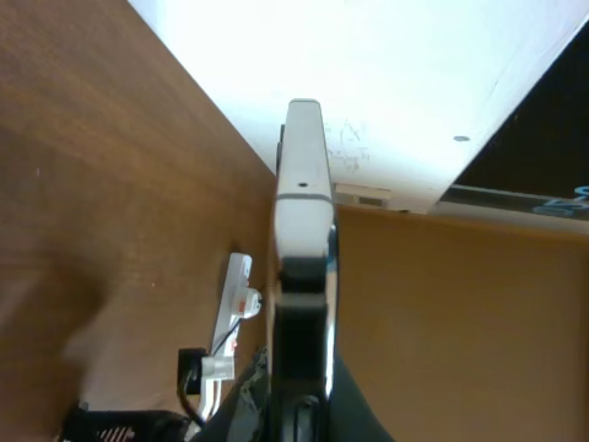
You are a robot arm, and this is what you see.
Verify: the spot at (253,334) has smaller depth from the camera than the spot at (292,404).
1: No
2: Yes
1
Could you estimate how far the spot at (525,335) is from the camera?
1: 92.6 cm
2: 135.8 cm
1
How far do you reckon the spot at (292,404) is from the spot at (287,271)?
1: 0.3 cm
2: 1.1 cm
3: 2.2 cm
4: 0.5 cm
3
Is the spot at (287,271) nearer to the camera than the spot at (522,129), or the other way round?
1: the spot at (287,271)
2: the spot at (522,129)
1
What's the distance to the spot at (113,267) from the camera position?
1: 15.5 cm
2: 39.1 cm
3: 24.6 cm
2
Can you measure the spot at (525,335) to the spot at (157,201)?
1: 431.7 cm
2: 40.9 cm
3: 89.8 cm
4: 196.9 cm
3
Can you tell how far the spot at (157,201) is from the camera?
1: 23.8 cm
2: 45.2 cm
2
